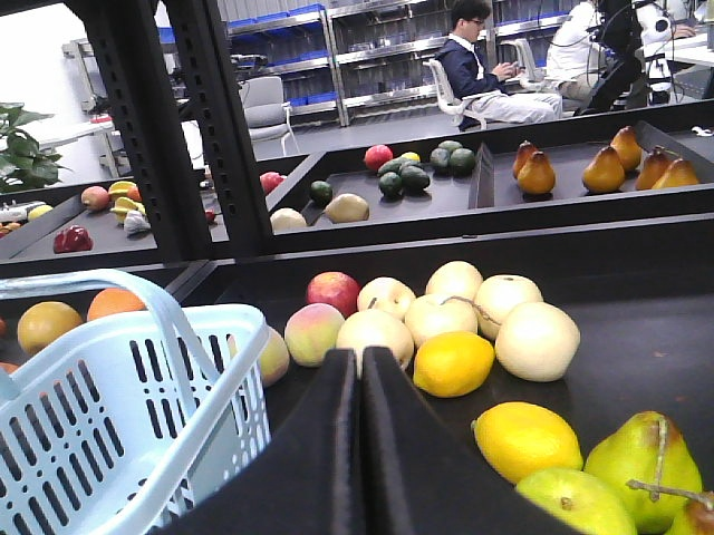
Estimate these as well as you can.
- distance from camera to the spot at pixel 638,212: 84.4 cm.
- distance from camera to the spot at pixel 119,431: 53.7 cm.
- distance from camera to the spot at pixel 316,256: 83.9 cm.
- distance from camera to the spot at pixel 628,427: 39.0 cm.
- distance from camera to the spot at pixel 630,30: 211.4 cm.
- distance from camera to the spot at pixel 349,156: 159.8 cm.
